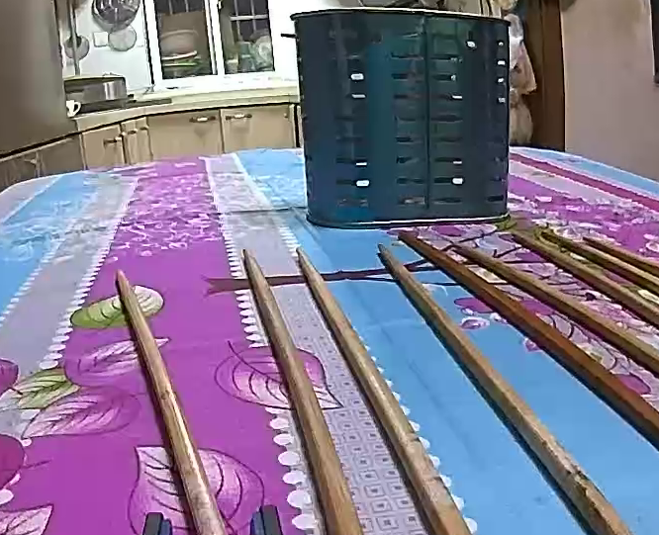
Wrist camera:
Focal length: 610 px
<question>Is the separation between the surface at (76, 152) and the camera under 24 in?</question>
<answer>nope</answer>
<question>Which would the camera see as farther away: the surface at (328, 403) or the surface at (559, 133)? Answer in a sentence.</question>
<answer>That's the surface at (559, 133).</answer>
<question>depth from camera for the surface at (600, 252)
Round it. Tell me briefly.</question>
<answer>About 13 in from the camera.</answer>
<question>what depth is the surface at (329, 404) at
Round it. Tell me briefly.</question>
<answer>7 in.</answer>
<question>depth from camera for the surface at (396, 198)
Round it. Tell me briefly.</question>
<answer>Approximately 16 in.</answer>
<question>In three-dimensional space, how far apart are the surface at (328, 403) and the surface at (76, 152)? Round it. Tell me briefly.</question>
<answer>Roughly 54 in.</answer>
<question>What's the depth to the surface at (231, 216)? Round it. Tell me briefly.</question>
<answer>Approximately 17 in.</answer>
